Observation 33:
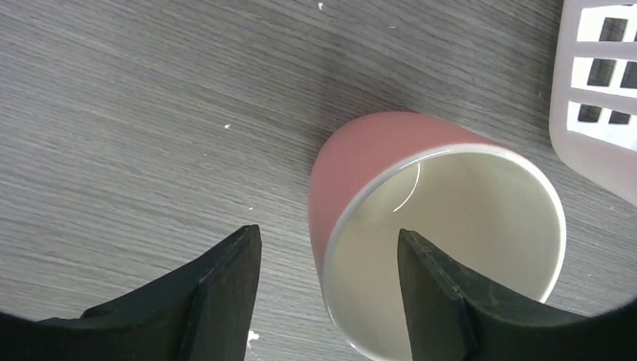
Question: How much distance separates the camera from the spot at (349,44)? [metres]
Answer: It's 0.202 metres away.

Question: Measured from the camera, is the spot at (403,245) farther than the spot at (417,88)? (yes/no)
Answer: No

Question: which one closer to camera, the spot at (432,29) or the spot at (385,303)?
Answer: It's the spot at (385,303).

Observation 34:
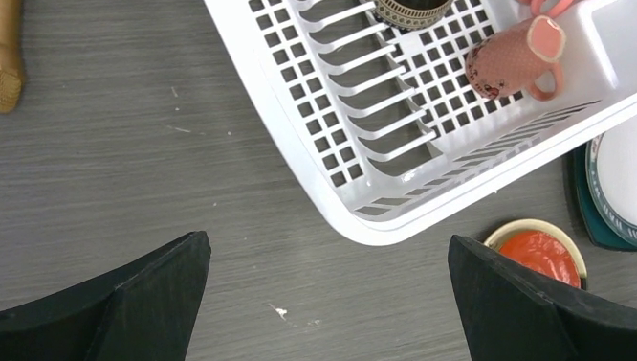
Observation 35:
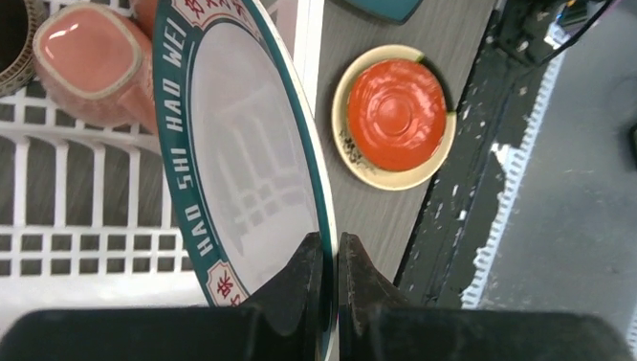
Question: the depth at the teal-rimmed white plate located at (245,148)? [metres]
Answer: 0.207 metres from the camera.

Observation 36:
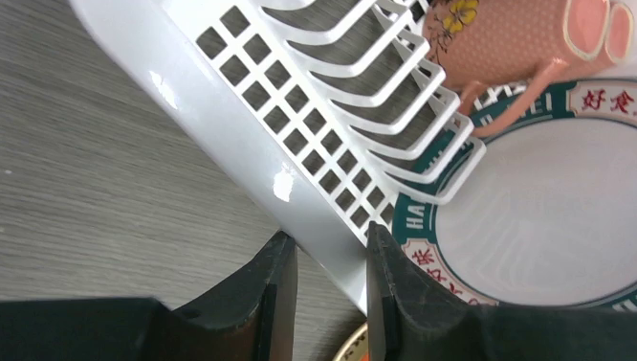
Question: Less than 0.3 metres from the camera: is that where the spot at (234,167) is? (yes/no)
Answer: Yes

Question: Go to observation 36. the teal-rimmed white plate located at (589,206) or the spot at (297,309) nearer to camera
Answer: Looks like the teal-rimmed white plate located at (589,206).

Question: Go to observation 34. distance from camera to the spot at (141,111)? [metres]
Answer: 0.412 metres or so.

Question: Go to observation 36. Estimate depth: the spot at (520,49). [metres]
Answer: Estimated at 0.263 metres.

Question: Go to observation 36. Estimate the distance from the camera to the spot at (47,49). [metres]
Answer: 0.217 metres.

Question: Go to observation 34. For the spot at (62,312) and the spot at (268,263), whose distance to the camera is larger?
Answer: The spot at (268,263), by depth.

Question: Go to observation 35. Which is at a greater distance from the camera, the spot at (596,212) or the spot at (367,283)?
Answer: Looks like the spot at (596,212).

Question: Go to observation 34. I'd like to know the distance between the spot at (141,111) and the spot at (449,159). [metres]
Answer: Somewhere around 0.320 metres.

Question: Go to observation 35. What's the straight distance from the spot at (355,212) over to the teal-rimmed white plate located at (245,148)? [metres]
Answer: Approximately 0.256 metres.

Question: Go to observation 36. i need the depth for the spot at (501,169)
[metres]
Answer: Its depth is about 0.295 metres.

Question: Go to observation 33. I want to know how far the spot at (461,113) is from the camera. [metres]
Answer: About 0.221 metres from the camera.

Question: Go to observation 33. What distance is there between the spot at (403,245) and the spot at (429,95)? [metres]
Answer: 0.108 metres or so.

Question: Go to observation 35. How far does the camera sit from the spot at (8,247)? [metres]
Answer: Looks like 0.327 metres.

